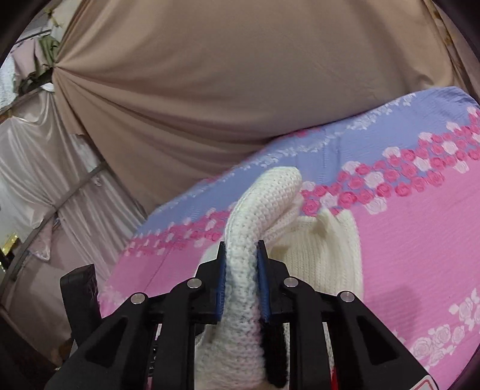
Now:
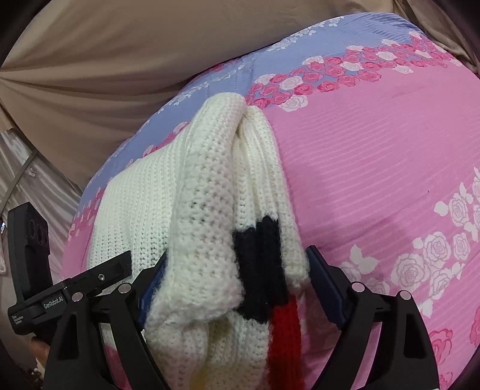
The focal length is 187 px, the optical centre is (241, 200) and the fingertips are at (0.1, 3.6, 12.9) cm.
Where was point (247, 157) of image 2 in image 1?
[341, 264]
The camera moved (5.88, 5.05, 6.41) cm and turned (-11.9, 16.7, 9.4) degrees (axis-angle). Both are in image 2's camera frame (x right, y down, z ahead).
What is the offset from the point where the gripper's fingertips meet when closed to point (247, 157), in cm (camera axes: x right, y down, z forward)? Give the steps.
Match in image 1: (341, 264)
Lens distortion: too large to triangulate
Estimated depth ≈ 13.0 cm
Right of the camera = (x - centre x) * depth / focal length = (247 - 241) * 13.0 / 187 = 0.4 cm
Down from the camera = (y - centre y) * depth / focal length = (157 - 200) * 13.0 / 187 = -3.0 cm
From the fingertips = (right, down, depth) - fingertips = (0.4, -3.0, 13.0) - (0.1, 3.6, 12.9) = (0.3, -6.6, 0.1) cm
Between the fingers? no
